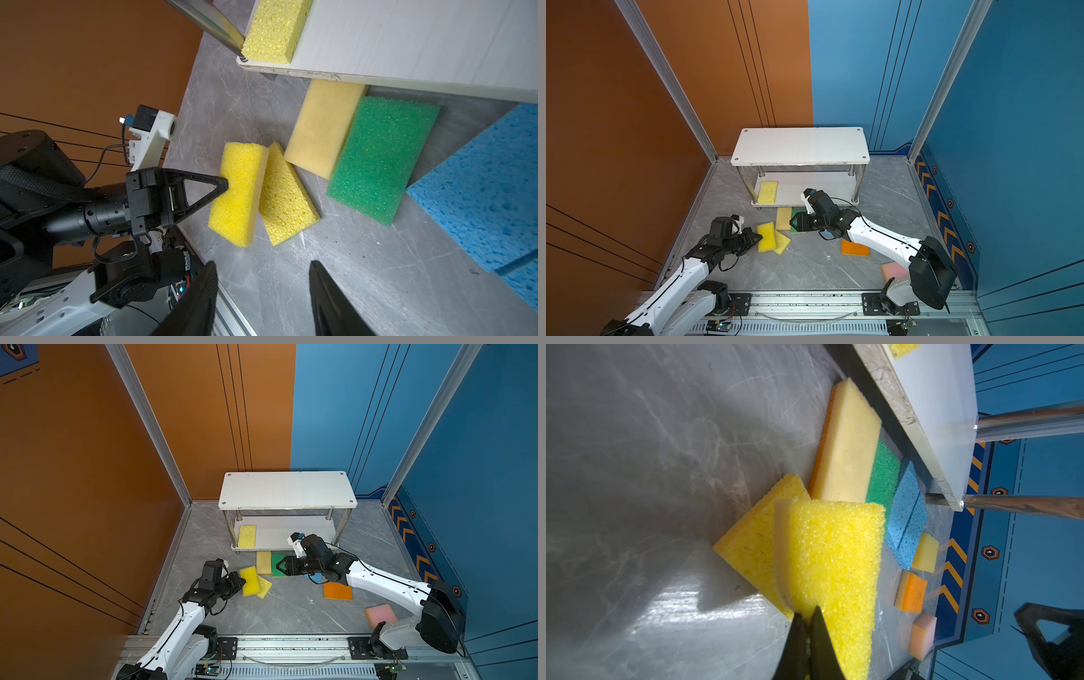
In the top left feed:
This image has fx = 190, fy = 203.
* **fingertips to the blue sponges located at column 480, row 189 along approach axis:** 6.3 cm
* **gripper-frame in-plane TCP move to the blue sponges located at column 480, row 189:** right: 17.7 cm and up: 0.2 cm
